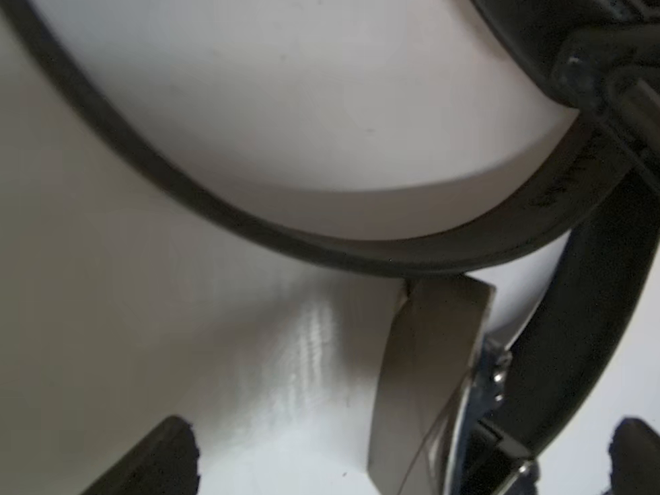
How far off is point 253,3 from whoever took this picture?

11 cm.

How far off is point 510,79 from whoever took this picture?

14 cm.

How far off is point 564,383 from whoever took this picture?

16 cm.

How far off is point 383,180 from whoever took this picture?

13 cm.

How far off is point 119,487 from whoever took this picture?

9 cm.

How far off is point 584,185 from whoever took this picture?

14 cm.

